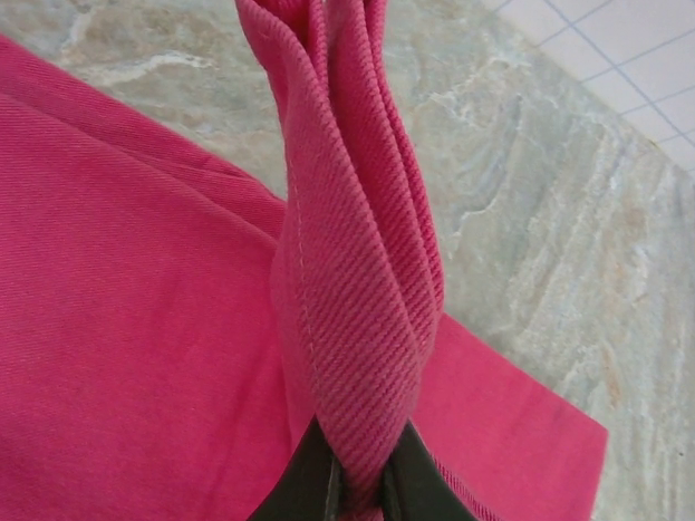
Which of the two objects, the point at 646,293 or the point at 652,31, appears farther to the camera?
the point at 646,293

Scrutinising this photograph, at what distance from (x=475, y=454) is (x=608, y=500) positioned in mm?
195

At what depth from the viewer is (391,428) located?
7.2cm

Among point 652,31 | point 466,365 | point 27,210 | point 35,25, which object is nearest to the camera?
point 27,210

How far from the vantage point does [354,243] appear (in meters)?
0.079

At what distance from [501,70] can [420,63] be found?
0.099 metres

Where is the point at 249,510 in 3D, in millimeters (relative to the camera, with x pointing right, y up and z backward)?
(-50, -128, -223)

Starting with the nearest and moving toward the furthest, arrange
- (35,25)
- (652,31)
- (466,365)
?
(35,25), (466,365), (652,31)

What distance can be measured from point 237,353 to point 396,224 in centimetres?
17.1

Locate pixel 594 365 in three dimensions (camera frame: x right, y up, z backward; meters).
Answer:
(0.228, -0.097, -0.401)

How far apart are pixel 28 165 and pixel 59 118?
0.090 feet

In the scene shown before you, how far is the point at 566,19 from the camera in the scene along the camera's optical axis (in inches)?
15.61

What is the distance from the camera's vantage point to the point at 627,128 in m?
0.499

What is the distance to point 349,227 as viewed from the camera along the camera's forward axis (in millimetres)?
80

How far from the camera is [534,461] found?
30.9 centimetres

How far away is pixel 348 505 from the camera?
7.3 cm

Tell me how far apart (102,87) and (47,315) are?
0.118 m

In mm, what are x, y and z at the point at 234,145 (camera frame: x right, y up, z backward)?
(-66, 67, -256)

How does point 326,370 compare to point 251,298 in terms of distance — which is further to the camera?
point 251,298

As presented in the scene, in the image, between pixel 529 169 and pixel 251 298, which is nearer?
pixel 251 298

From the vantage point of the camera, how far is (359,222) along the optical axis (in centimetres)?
8.0

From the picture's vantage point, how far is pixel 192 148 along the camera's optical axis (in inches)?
9.22

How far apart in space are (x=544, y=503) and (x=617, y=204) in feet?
1.044
